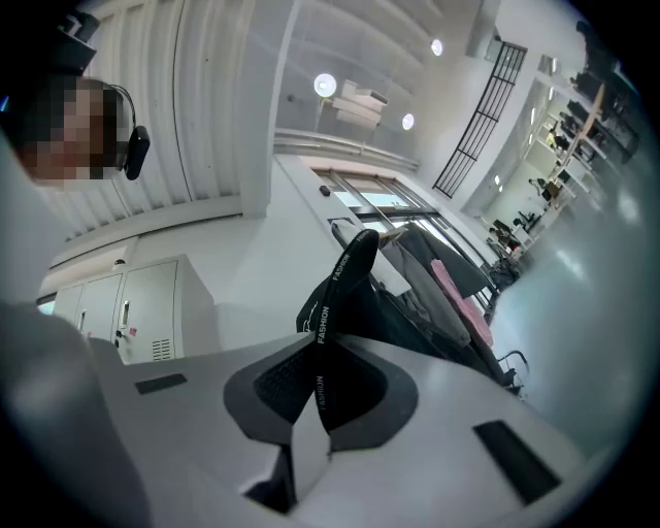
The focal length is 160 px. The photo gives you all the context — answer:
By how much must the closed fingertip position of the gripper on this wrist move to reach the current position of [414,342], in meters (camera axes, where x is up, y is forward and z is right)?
(-0.168, 0.246, 0.238)

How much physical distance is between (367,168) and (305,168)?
8.081 ft

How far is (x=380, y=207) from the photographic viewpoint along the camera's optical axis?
2.846m

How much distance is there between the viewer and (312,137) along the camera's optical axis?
9.999 ft

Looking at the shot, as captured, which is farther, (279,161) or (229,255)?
(279,161)

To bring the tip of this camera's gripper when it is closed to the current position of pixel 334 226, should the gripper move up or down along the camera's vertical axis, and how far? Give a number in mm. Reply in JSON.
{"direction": "up", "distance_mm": 212}

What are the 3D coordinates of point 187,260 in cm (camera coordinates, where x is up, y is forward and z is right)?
(-0.6, 53.6, -59.0)

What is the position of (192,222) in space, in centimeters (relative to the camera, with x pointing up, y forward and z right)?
(35.3, 121.1, -128.3)

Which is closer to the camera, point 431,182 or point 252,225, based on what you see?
point 252,225

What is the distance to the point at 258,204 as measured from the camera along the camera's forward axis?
137.2 centimetres

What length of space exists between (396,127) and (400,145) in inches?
37.58

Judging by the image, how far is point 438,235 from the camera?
9.925 ft

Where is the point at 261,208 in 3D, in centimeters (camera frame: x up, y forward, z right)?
(48.8, 141.8, -62.9)

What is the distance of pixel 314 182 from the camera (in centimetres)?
225.5

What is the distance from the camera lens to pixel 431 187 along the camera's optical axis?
484.1 cm

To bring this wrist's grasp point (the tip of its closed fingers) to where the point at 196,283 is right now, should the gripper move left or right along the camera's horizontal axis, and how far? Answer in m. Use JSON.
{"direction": "left", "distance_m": 0.593}

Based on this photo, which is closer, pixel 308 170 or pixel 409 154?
pixel 308 170

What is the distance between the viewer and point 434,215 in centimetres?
374.9

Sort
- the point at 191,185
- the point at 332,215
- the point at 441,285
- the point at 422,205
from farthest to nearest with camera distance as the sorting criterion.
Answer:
1. the point at 422,205
2. the point at 332,215
3. the point at 191,185
4. the point at 441,285

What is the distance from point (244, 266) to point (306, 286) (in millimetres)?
484

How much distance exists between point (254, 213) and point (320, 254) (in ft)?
2.520

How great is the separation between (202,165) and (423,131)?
22.902ft

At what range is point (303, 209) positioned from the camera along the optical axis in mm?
1725

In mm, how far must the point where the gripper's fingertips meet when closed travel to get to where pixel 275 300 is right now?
962

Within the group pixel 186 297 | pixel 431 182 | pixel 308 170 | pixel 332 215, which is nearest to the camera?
pixel 186 297

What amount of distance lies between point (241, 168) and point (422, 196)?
4.985 meters

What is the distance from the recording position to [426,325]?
0.379 meters
